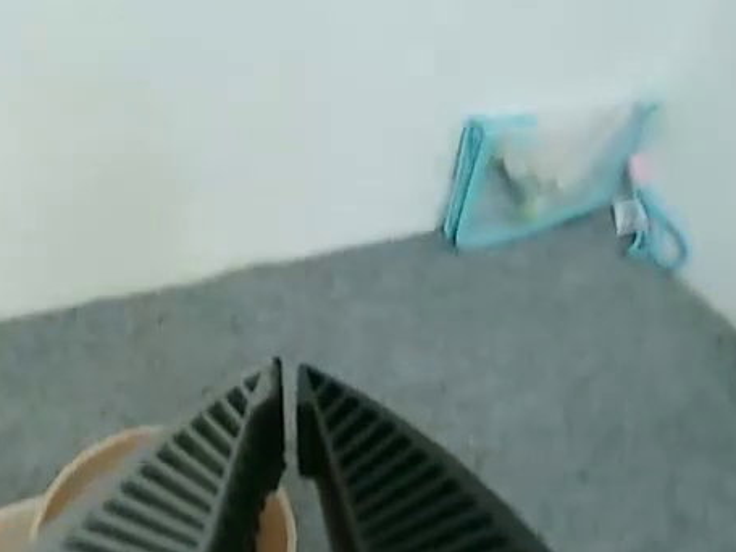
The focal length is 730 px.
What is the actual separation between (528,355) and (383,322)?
0.118m

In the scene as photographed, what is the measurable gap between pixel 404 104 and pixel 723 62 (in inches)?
12.19

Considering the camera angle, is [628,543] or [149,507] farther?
[628,543]

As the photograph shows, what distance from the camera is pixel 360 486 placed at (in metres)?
0.097

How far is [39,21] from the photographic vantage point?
360 millimetres

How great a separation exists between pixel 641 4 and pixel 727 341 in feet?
0.978

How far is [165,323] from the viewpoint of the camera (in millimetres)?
505

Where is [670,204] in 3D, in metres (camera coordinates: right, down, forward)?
(0.297, -0.070, 0.724)

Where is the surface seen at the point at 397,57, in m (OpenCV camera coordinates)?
(0.021, -0.152, 0.510)

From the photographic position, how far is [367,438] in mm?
107

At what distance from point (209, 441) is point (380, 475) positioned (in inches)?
1.03

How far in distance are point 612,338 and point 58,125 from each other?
0.450 metres

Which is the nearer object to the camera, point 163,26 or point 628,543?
point 163,26

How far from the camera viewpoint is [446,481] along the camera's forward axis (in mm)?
96

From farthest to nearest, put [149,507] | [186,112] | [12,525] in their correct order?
[186,112] → [12,525] → [149,507]

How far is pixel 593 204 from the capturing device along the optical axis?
74.9cm

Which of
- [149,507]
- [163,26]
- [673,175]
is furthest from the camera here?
[673,175]

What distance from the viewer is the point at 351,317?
1.818 ft

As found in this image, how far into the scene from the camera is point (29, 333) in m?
0.472

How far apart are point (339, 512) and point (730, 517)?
1.653ft

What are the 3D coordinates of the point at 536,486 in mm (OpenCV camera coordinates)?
(112, 140, 486)

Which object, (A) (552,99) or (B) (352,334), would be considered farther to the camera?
(A) (552,99)

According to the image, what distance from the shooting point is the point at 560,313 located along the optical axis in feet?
2.029
